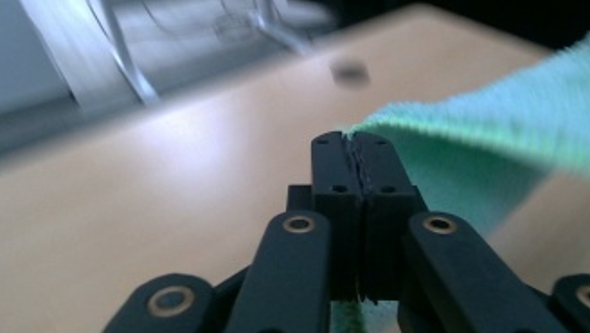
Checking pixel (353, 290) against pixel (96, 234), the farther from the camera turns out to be pixel (96, 234).
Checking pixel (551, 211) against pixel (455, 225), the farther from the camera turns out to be pixel (551, 211).
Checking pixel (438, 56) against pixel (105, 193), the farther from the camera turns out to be pixel (438, 56).
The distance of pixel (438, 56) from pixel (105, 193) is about sixteen inches.
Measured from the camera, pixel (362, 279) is four inches away.
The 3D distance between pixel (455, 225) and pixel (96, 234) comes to eleven inches.
